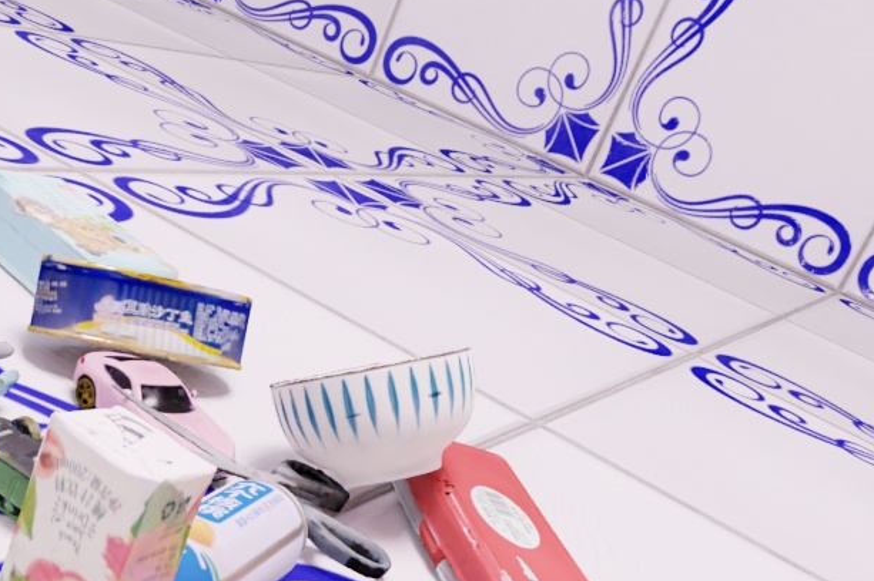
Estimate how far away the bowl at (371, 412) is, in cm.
74.7
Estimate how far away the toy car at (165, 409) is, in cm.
75.0
